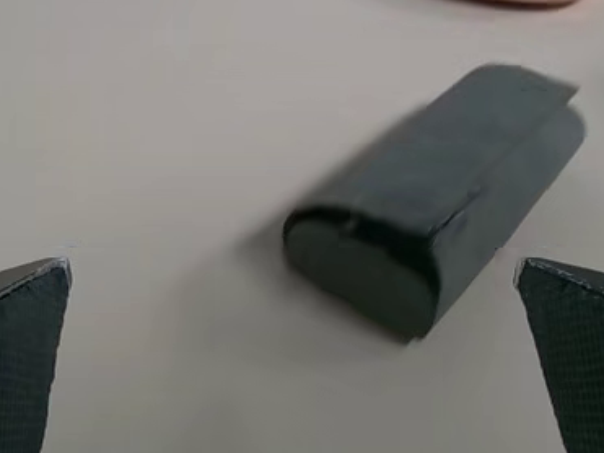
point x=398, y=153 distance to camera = 23.9 centimeters
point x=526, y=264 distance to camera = 10.6 centimeters
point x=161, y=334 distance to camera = 19.6 centimeters
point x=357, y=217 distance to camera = 20.5 centimeters
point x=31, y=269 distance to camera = 8.9 centimeters
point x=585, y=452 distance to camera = 8.8 centimeters
